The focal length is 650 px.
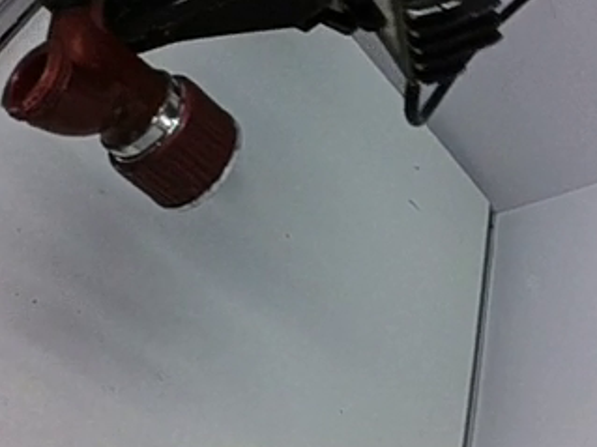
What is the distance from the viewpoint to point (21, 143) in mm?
467

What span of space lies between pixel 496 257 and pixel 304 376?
0.533 m

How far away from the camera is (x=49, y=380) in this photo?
43.8cm

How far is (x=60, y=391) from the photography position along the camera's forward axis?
44.1cm

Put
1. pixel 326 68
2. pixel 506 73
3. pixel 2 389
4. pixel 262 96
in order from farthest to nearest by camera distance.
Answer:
pixel 506 73 → pixel 326 68 → pixel 262 96 → pixel 2 389

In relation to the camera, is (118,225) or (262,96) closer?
(118,225)

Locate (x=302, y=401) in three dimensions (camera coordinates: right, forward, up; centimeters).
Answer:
(0.1, 61.4, -17.3)

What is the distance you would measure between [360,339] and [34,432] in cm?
38.7

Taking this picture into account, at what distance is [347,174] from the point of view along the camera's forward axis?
769 millimetres

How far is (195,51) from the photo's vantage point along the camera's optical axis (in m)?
0.632

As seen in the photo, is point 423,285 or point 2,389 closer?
point 2,389

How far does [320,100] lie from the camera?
2.517 ft

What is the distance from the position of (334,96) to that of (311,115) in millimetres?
60

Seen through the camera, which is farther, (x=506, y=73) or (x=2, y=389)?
(x=506, y=73)

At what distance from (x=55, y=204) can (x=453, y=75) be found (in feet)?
1.310

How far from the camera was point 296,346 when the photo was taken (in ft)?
2.072

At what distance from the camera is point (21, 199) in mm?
458

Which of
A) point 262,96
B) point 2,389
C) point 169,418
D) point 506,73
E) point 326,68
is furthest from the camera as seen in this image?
point 506,73

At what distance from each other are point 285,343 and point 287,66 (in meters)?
0.318

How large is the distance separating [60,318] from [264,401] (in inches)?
8.33

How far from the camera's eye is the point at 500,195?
1.068m

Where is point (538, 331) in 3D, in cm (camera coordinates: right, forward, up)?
(34.6, 88.7, -16.1)

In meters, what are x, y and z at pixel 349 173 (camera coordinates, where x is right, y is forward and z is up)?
(0.061, 0.773, 0.061)
